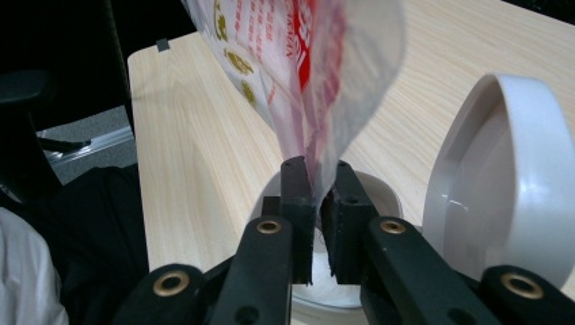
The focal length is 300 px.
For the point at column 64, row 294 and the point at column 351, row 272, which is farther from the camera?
the point at column 64, row 294
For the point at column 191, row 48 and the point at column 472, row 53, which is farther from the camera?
the point at column 191, row 48
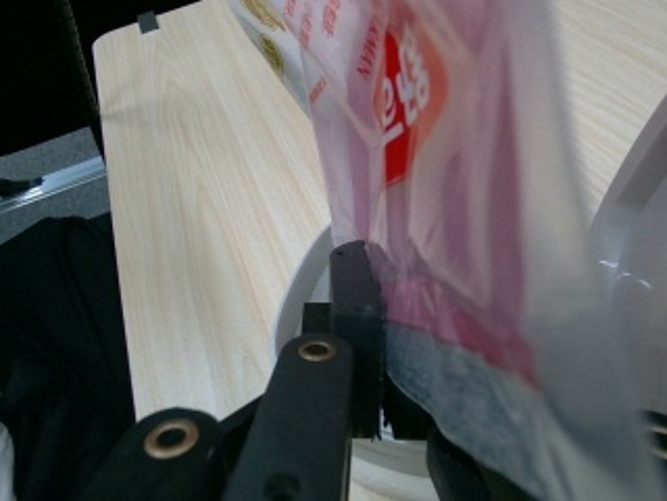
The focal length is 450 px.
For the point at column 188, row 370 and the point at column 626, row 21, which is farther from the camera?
the point at column 626, row 21
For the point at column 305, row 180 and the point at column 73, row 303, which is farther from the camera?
the point at column 73, row 303
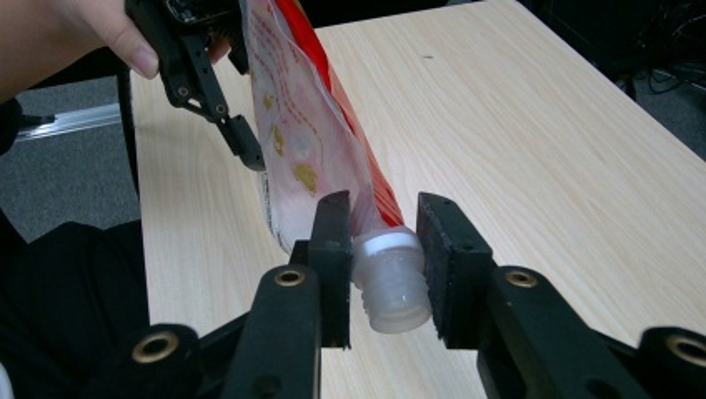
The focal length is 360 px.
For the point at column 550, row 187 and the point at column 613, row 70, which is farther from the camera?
the point at column 613, row 70
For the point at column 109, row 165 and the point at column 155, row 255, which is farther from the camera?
the point at column 109, row 165
